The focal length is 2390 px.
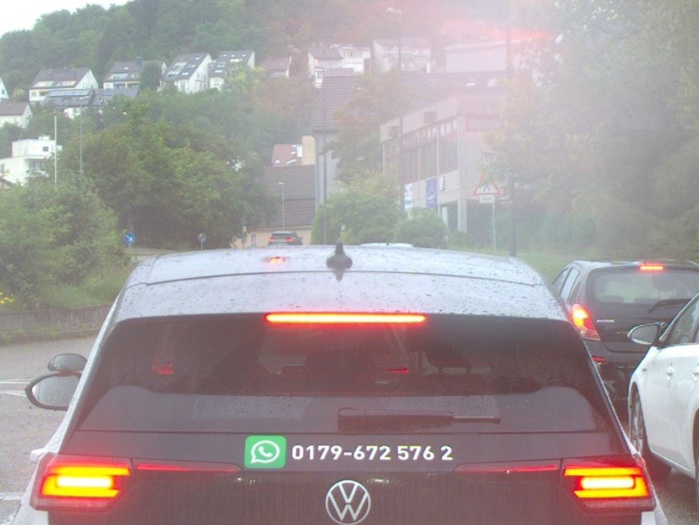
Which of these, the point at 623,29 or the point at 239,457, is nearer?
the point at 239,457

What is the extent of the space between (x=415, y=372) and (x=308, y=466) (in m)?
0.34

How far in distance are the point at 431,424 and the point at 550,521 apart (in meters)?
0.37

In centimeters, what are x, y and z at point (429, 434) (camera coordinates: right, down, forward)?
(19, 41, 576)

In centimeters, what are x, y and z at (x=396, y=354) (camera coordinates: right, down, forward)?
(11, 22, 581)

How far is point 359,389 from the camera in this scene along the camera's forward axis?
5.76 meters

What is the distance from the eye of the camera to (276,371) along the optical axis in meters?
5.81

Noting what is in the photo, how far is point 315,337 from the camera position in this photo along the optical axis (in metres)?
5.94

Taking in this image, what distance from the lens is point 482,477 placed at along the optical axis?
567 centimetres

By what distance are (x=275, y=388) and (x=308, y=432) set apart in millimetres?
140

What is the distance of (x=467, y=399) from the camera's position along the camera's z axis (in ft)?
19.0

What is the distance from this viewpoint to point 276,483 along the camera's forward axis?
5.77 meters

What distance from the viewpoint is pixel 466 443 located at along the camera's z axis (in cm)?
577

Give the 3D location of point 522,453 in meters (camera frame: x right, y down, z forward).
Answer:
(0.42, 0.46, 5.81)

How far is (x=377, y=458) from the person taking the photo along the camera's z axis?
578 centimetres

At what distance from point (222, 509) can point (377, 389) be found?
0.47m

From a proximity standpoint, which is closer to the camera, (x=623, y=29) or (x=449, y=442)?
(x=449, y=442)

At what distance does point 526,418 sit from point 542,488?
185 mm

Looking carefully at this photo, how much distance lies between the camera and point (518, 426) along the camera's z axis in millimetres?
5794

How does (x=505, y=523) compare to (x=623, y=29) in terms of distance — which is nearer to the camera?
(x=505, y=523)

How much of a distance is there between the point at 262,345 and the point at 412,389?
40 cm
